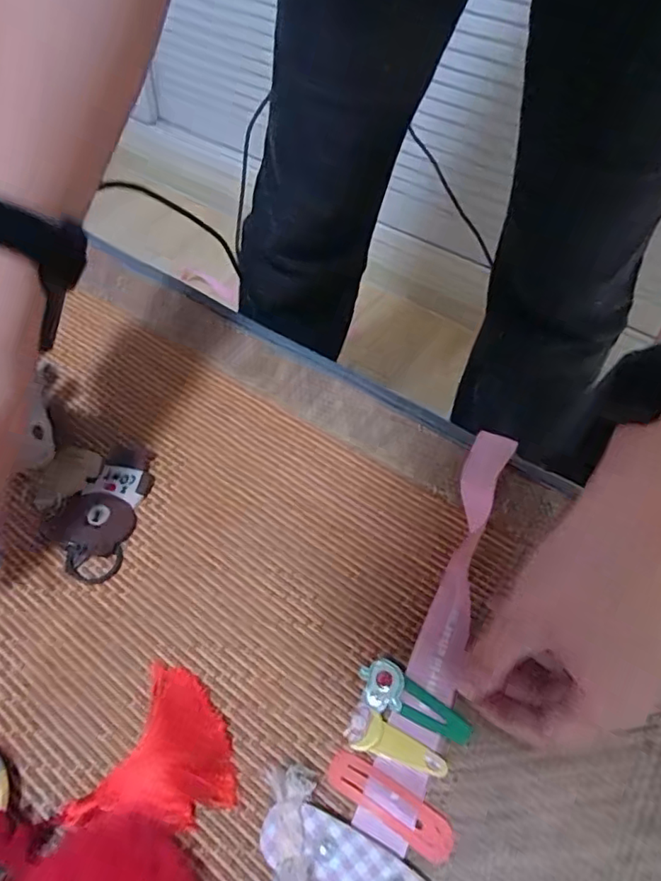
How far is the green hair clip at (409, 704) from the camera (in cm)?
26.4
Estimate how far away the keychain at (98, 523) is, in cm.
33.4
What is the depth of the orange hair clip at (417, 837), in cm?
24.3
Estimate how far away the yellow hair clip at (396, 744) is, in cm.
25.4
